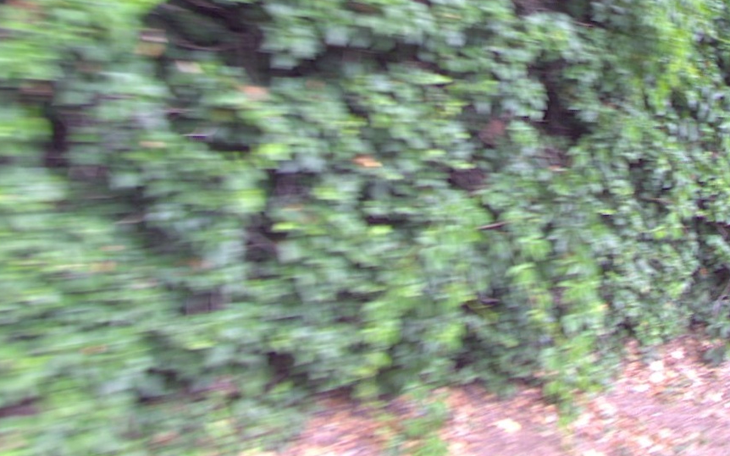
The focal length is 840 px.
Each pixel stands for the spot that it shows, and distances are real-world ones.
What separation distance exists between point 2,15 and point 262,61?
43.9 inches

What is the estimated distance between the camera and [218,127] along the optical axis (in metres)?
2.92

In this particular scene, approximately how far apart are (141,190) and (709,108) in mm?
3631

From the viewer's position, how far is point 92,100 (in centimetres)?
248

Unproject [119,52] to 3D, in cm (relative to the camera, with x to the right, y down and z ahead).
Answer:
(-83, -58, 286)

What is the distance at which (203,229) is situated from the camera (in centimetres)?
275

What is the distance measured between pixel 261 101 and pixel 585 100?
5.75 ft

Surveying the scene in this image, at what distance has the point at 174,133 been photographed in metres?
2.96

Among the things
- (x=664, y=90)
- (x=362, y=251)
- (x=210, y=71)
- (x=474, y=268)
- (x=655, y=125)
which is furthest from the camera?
(x=664, y=90)

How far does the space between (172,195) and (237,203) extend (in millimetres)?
215

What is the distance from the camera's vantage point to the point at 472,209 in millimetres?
3811

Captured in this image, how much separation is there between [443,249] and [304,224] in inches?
25.1

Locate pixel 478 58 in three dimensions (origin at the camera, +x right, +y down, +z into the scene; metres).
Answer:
(0.47, -0.68, 3.43)

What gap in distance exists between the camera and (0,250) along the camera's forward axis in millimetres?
2393

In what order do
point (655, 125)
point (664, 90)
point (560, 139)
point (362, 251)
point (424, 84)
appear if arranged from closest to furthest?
point (362, 251) → point (424, 84) → point (560, 139) → point (655, 125) → point (664, 90)

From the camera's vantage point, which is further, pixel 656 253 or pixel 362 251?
pixel 656 253

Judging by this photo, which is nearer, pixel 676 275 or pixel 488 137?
pixel 488 137

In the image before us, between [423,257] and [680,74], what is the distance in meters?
2.37

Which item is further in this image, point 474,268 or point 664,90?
point 664,90

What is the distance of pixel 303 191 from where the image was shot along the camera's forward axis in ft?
10.1

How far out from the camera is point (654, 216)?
4941 millimetres

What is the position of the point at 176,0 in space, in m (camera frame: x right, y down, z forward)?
(-0.64, -0.75, 2.84)

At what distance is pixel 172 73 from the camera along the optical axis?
2.83m
